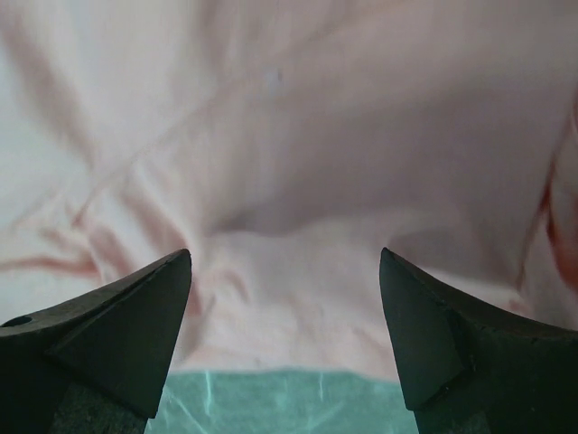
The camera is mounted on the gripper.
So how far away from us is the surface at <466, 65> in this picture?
Roughly 11.6 centimeters.
